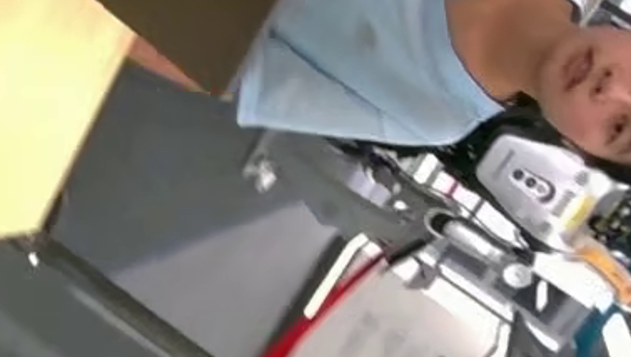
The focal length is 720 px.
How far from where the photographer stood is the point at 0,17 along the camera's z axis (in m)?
0.535

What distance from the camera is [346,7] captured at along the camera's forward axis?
36.28 inches

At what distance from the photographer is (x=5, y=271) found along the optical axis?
159.7 centimetres

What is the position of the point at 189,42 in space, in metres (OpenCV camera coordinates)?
(-0.059, -0.062, 0.346)

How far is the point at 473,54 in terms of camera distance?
2.862 ft

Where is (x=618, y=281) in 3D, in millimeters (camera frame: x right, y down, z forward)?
(853, 290, 1984)

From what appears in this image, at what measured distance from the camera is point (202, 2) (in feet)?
1.129

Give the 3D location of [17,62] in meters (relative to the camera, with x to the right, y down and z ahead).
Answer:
(-0.232, -0.089, 0.576)

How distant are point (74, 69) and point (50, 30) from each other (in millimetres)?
60

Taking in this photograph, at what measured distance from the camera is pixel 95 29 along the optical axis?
641mm

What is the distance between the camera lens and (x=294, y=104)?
961 mm

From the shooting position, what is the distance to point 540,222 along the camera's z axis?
1.986 meters

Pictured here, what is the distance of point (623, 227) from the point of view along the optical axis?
2003 mm
